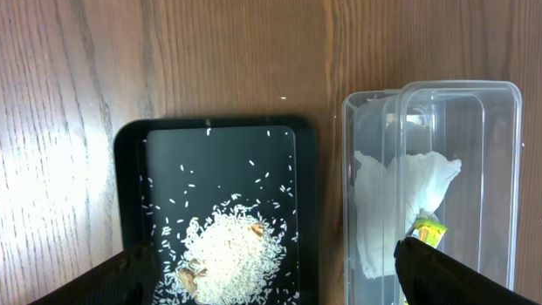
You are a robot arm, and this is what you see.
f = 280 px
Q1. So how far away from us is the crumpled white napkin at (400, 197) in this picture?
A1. It's about 0.256 metres away.

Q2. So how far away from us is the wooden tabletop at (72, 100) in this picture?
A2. It's about 0.279 metres away.

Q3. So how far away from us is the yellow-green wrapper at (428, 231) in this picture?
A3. It's about 0.343 metres away.

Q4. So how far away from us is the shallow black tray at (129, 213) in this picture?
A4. It's about 0.285 metres away.

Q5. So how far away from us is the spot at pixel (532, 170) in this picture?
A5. It's about 0.419 metres away.

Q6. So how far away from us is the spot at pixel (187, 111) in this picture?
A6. It's about 0.302 metres away.

